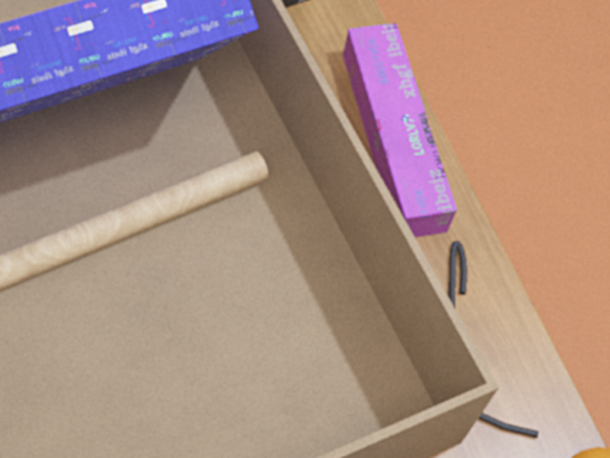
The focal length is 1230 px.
Operator: Checking: how far is the spot at 138,155 from my camera right now? A rough figure will do.
Robot: Seen from the camera, the spot at 138,155 lies at a depth of 1033 mm.
Operator: Camera-to-spot at 609,304 range? A rough figure will do.
Robot: The camera sees the spot at 609,304 at a depth of 2023 mm.
Operator: How far does the box @ 48,57 lie from the point of view of this shot? A rough figure will do.
Robot: The distance from the camera to the box @ 48,57 comes out to 854 mm.
Operator: What's the depth of the hammer @ 29,260 in this frame? A rough figure will do.
Robot: The depth of the hammer @ 29,260 is 951 mm.
Operator: Depth of the spot at 324,233 from the viewer? A rough figure will do.
Robot: By my estimate, the spot at 324,233 is 1016 mm from the camera.
Operator: What is the depth value of the spot at 212,149? A rough figure will do.
Robot: The camera sees the spot at 212,149 at a depth of 1043 mm.
